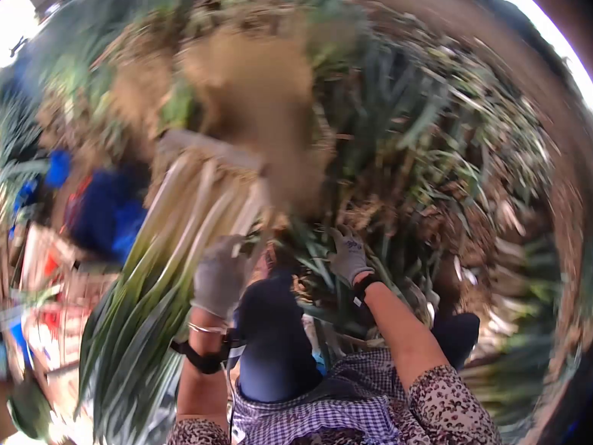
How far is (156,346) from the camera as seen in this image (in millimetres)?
382

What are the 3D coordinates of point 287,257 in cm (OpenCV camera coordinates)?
(-3.0, 11.5, 75.7)

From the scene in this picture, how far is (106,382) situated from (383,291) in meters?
0.62

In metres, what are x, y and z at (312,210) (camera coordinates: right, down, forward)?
(0.047, -0.034, 0.689)

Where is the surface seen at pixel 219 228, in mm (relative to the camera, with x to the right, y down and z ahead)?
(-182, 15, 534)

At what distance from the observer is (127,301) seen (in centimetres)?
40.6

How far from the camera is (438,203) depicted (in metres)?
0.84

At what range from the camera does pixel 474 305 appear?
2.584 feet

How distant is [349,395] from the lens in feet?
1.13

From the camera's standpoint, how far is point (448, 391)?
0.17 metres

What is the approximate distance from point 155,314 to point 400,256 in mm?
738

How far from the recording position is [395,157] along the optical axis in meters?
0.74

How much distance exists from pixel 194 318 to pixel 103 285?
63.4 cm

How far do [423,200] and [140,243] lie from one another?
0.92 meters

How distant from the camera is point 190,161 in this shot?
0.53 m

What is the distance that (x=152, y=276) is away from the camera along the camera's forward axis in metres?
0.49

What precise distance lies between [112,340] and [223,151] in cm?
52.3
